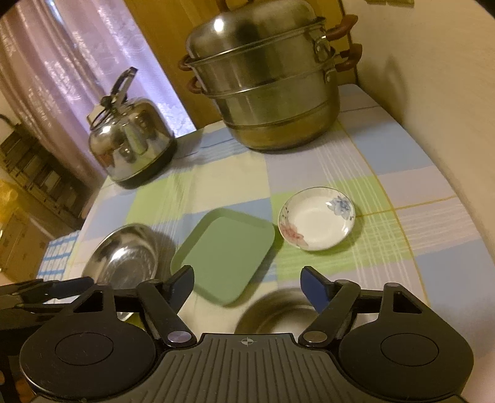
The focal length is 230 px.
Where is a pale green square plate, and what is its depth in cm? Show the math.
Position in the image: (229, 244)
Endpoints: (196, 291), (247, 214)
Span in the image = sqrt((247 - 196)^2 + (291 - 214)^2) = 92 px
Actual span ≈ 13.7 cm
Depth = focal length * actual span / span in the image = 230 * 13.7 / 92 = 34.2 cm
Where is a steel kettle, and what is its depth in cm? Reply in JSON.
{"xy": [131, 142], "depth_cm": 46.3}
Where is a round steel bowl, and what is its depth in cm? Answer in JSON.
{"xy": [284, 311], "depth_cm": 24.8}
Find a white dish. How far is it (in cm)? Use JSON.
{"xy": [317, 217], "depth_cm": 31.4}
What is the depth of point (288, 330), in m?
0.235
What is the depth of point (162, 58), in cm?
48.7
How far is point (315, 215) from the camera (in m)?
0.318
